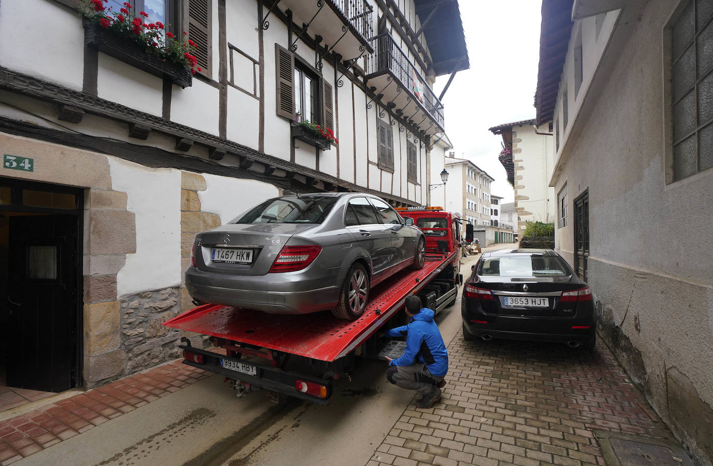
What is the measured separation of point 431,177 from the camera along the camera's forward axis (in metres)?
18.1

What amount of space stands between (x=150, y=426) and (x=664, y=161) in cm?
567

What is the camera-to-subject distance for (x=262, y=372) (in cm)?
328

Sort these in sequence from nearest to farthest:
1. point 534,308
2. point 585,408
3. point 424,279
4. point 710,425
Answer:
point 710,425, point 585,408, point 534,308, point 424,279

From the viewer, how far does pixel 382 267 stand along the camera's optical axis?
462 cm

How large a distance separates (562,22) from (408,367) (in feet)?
26.0

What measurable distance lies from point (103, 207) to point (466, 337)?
559 cm

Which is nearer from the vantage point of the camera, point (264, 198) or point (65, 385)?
point (65, 385)

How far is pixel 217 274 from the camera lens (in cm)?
334

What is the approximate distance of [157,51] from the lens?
4.70m

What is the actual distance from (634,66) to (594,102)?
247cm

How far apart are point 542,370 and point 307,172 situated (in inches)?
235

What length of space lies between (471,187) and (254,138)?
1725 inches

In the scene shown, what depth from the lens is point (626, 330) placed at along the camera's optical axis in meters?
4.43

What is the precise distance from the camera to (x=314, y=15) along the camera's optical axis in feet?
26.2

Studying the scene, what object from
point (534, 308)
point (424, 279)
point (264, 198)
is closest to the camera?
point (534, 308)

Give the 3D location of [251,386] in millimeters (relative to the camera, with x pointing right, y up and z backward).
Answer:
(-1099, -1606, -3588)

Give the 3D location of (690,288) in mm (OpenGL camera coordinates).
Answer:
(2684, -446, -2758)

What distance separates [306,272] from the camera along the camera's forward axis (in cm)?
314

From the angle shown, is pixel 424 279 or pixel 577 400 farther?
pixel 424 279

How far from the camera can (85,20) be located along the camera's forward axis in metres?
4.07

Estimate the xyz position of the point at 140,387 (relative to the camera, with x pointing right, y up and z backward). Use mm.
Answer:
(-2650, -1896, -4207)
